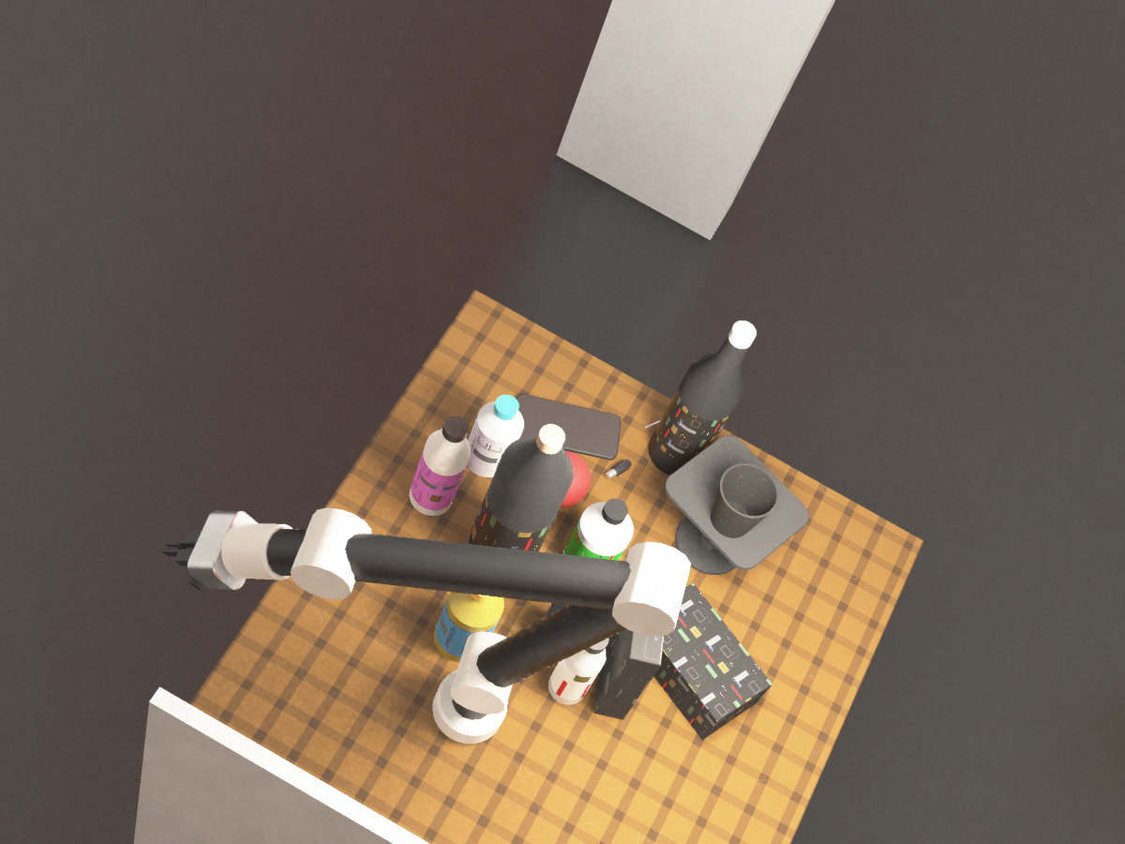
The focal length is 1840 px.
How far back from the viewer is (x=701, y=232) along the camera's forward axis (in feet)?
12.61

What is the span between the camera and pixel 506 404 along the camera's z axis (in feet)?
7.53

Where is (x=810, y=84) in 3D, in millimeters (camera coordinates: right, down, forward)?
(561, -763, 4155)

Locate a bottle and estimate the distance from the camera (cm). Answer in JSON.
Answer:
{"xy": [602, 531], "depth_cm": 224.8}

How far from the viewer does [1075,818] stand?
3.36 meters

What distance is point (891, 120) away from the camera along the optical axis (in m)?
4.16

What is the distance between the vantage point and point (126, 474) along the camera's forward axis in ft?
10.73

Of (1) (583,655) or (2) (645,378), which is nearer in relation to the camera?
(1) (583,655)

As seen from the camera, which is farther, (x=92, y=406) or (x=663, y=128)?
(x=663, y=128)

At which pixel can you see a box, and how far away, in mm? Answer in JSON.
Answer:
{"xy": [626, 671], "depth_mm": 2144}

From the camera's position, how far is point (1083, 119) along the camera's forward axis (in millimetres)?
4304

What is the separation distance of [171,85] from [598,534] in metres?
1.89

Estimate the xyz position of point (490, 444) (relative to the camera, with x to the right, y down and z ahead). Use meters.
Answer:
(-0.091, 0.029, 2.322)

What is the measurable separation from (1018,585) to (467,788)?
5.727 feet

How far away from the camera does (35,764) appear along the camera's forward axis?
2971 millimetres

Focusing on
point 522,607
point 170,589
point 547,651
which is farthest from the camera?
point 170,589

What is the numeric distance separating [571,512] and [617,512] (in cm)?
16.8

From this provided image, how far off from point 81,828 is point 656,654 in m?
1.26

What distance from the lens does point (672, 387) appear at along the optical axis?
364.1 cm
